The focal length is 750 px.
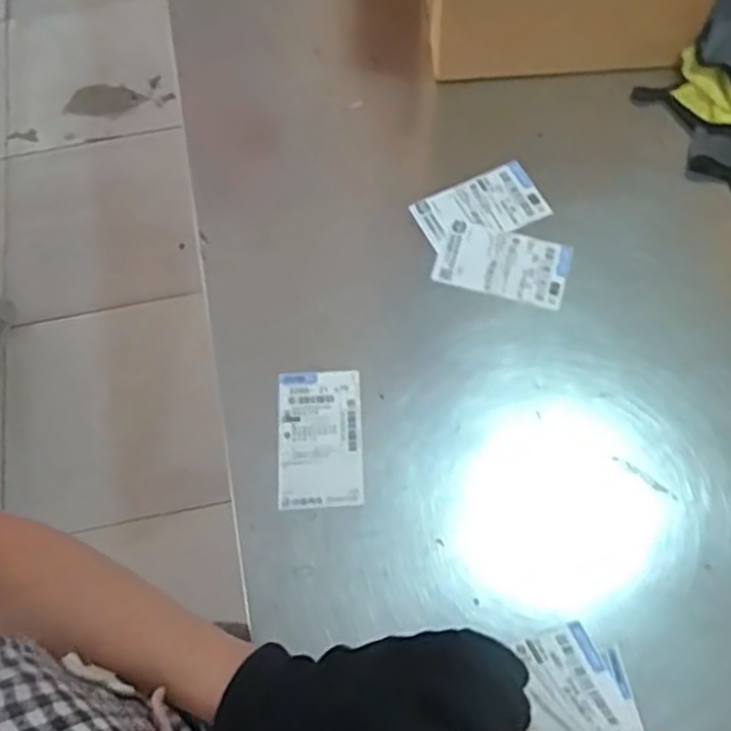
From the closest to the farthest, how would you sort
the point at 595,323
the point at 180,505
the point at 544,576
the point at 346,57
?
the point at 544,576, the point at 595,323, the point at 346,57, the point at 180,505

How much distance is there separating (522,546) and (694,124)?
502mm

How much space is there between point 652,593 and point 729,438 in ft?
0.546

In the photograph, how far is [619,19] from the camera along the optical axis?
0.773 metres

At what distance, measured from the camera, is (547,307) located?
745mm

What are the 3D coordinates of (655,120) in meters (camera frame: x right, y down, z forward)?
(0.319, -0.269, 0.821)

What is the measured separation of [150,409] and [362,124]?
0.892 m

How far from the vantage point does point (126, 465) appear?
57.90 inches

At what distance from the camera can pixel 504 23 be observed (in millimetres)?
785

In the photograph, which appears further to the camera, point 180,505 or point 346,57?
point 180,505

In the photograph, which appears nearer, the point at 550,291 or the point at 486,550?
the point at 486,550

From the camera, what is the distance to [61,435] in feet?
4.905

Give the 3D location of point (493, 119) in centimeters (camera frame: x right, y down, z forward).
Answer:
(14.2, -27.3, 82.9)

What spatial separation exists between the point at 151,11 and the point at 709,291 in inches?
66.56

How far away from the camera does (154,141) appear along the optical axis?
179.2 cm

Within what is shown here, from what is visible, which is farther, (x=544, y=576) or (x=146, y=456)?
(x=146, y=456)

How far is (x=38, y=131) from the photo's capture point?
1.812 meters

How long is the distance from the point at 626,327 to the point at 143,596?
20.86 inches

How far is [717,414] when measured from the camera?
699 mm

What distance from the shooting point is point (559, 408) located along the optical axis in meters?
0.703

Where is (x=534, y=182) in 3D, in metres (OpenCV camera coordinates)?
(0.180, -0.195, 0.799)

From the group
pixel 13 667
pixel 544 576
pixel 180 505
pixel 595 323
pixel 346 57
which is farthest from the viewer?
pixel 180 505

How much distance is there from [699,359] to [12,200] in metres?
1.565
